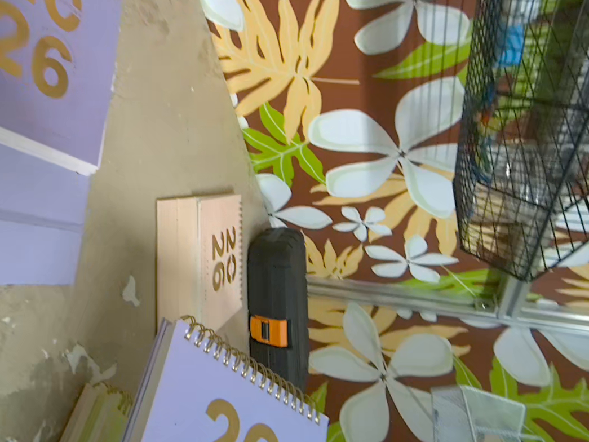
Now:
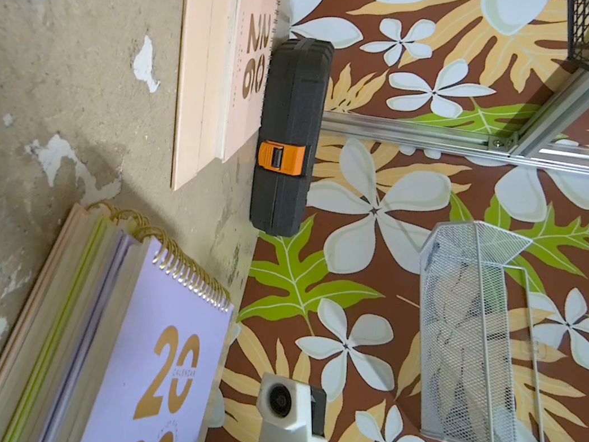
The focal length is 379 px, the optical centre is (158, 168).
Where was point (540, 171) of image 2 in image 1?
[533, 330]
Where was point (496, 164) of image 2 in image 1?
[489, 325]
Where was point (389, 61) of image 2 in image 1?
[360, 237]
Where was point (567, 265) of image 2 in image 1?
[585, 434]
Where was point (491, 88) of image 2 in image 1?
[453, 257]
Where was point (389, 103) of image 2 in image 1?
[375, 270]
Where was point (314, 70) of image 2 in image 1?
[281, 258]
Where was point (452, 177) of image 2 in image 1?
[451, 340]
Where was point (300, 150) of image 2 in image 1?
[282, 324]
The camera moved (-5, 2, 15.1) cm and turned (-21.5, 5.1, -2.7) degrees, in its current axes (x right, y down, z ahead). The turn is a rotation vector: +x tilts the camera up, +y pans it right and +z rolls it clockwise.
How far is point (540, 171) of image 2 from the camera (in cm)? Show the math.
Same point in image 1: (533, 330)
Lens distortion: small, but non-square pixels can throw off triangulation
Estimated depth ~ 64.7 cm
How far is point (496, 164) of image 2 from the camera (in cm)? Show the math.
Same point in image 1: (489, 325)
Lens distortion: small, but non-square pixels can throw off triangulation
Estimated depth ~ 67.0 cm
